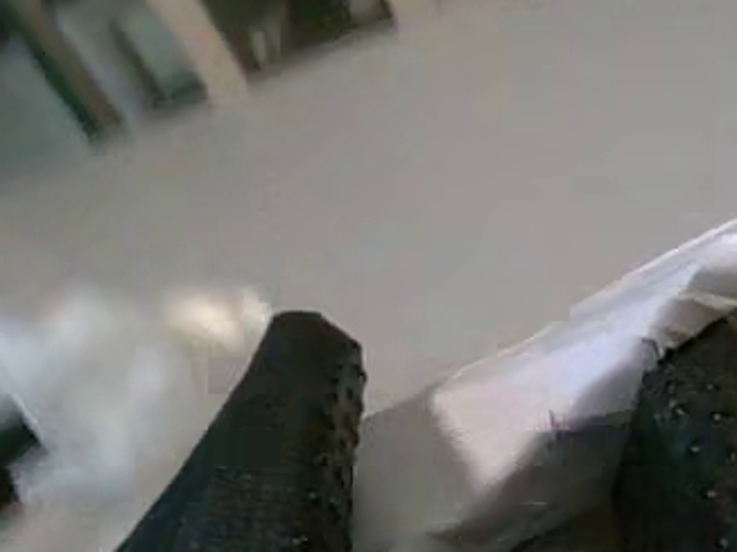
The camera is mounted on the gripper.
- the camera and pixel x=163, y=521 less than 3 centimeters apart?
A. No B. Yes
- A.
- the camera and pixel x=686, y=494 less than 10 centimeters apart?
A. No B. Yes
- B.
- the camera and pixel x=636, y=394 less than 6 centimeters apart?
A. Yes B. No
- B.
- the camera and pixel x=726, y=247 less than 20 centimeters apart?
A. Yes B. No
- A.
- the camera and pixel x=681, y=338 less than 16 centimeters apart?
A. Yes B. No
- A.
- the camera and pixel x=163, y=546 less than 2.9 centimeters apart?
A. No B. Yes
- A.
